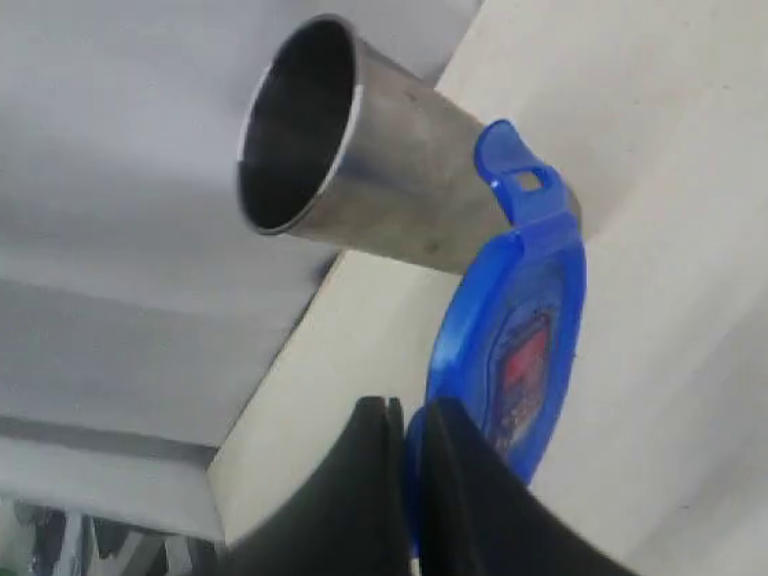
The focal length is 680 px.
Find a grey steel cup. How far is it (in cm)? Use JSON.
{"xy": [357, 151], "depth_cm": 24.2}
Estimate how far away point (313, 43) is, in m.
0.286
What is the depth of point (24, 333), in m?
0.426
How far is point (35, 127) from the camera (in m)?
0.363
